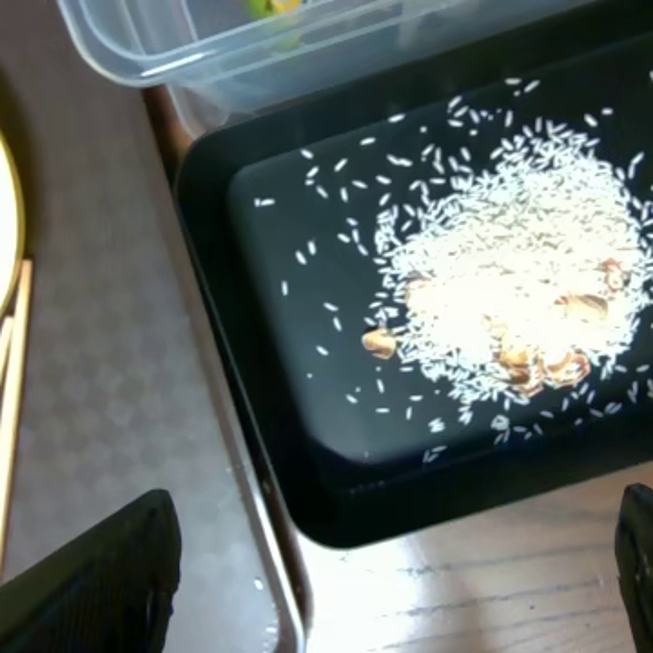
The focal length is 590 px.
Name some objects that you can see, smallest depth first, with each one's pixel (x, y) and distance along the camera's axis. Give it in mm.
brown nut: [615, 278]; 278 mm
brown nut: [577, 307]; 280 mm
brown nut: [416, 287]; 281 mm
brown nut: [508, 358]; 284 mm
brown nut: [575, 367]; 284 mm
brown nut: [380, 341]; 285 mm

